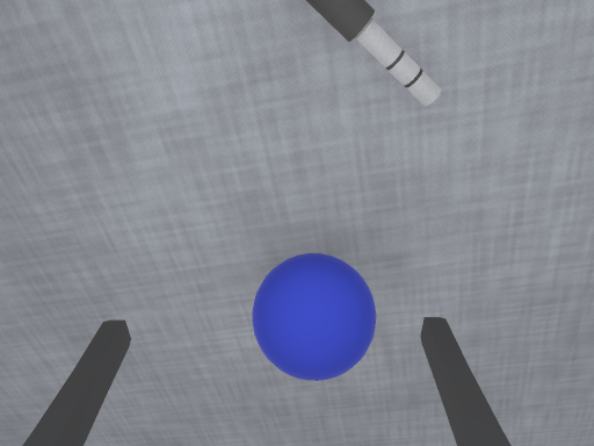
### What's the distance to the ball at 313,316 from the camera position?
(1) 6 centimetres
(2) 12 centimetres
(2) 12 centimetres

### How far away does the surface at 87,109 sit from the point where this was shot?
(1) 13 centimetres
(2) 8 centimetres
(1) 13 centimetres

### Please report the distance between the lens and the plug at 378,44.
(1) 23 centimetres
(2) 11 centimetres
(2) 11 centimetres

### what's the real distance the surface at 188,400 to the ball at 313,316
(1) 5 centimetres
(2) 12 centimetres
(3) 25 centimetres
(2) 12 centimetres

